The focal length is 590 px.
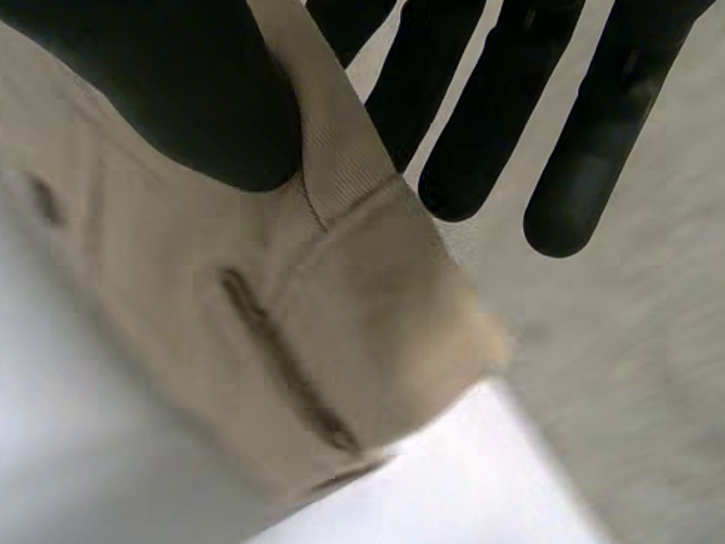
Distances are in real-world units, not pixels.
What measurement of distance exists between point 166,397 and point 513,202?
0.456 metres

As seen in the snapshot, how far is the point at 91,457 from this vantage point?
301 mm

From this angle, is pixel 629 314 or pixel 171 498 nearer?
pixel 171 498

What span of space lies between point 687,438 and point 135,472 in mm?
525

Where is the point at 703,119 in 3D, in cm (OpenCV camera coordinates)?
(33.2, -14.9, 54.9)

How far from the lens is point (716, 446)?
0.571m

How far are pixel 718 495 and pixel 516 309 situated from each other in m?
0.266

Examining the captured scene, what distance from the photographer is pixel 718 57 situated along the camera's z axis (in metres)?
0.535

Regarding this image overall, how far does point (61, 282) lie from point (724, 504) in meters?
0.618

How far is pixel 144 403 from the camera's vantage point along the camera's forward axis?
1.092 ft

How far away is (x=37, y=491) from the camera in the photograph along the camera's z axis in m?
0.274

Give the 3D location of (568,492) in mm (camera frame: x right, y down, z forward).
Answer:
(221, 236, 632)

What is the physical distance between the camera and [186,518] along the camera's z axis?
1.014 feet

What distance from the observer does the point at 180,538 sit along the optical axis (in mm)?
301

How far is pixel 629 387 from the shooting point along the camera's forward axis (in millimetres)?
610

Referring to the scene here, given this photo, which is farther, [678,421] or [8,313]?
[678,421]

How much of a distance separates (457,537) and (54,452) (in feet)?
0.958

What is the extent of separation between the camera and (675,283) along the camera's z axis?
578 millimetres

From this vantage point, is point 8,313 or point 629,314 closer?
point 8,313

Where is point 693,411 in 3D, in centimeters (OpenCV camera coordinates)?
(33.0, 13.9, 57.9)

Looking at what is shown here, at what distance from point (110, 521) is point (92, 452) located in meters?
0.036
